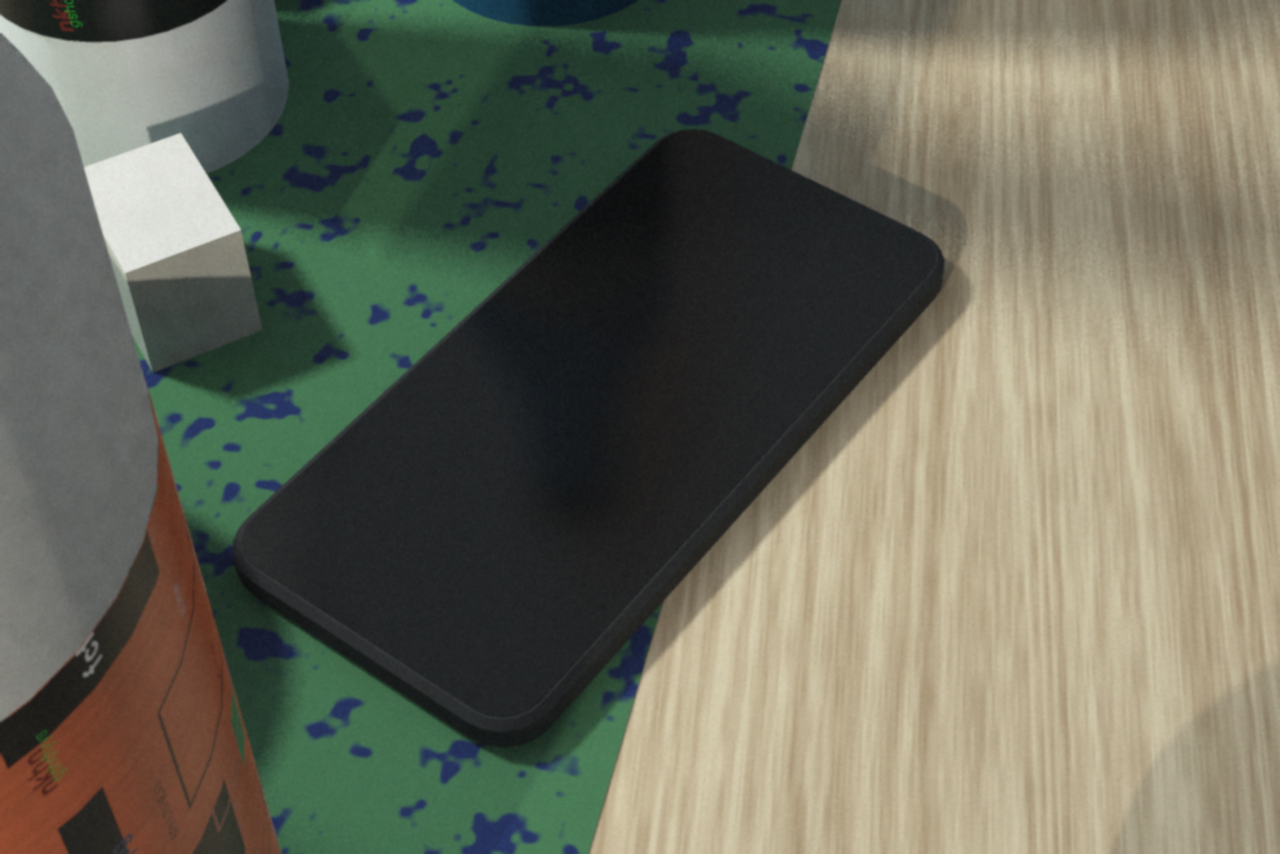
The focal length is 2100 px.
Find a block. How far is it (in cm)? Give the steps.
Position in the image: (173, 252)
Edges: (147, 145), (206, 351)
Span in pixels = √((206 − 147)² + (351 − 145)²) = 214 px
Actual span ≈ 4.3 cm
Depth = focal length × actual span / span in pixels = 2100 × 4.3 / 214 = 42.2 cm
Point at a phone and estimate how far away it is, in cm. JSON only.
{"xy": [587, 433], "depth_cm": 39.9}
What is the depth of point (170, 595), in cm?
21.6
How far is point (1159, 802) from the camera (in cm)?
35.6
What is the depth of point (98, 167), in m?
0.419
